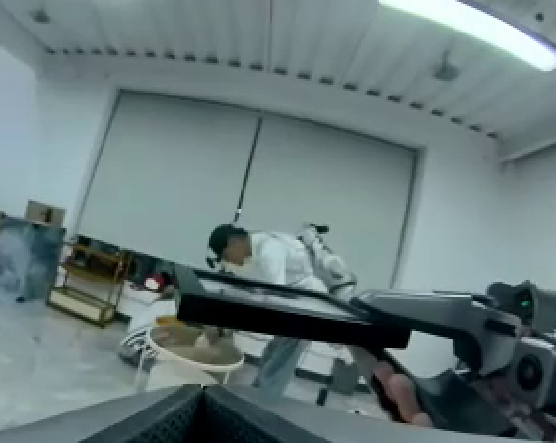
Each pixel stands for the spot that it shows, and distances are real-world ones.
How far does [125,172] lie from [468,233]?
3.78 metres

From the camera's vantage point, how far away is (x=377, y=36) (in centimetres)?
223.0

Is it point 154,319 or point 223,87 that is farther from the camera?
point 223,87

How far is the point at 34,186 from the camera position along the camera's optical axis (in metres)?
2.74

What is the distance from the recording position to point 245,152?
3.23 meters

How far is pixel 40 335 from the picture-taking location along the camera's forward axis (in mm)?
1717

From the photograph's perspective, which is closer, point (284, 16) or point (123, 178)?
point (284, 16)

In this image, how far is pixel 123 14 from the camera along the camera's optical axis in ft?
7.42

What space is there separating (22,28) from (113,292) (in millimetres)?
3256

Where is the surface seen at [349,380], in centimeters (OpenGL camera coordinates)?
(74.8, -151.7, -273.2)

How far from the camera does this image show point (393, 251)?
323.0 cm

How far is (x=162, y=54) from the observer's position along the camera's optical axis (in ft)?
9.57

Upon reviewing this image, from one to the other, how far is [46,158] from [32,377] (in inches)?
104.04

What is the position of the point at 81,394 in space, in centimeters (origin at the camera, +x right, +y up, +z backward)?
(-107.4, -100.6, -129.9)

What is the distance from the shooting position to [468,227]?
10.177 ft

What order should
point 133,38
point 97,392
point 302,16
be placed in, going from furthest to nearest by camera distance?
point 133,38 > point 302,16 > point 97,392

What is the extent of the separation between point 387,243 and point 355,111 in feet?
4.62

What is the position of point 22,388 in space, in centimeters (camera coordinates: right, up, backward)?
(-132.2, -91.4, -108.2)

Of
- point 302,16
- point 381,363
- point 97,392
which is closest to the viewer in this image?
point 381,363

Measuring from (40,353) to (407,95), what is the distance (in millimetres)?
3892

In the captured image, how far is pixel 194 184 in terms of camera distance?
3127 mm

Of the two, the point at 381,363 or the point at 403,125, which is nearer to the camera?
the point at 381,363

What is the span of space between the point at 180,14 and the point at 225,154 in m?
1.47
